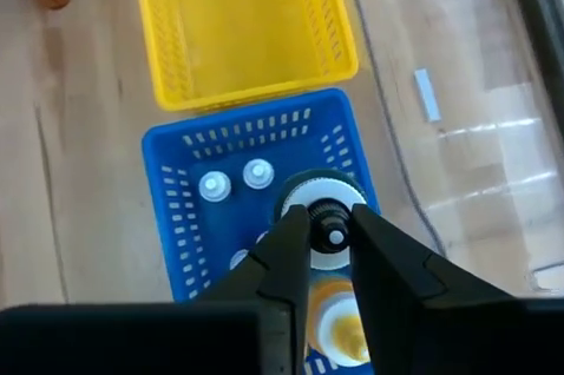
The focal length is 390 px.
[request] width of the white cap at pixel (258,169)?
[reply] about 1.7cm
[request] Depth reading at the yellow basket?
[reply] about 27.1cm
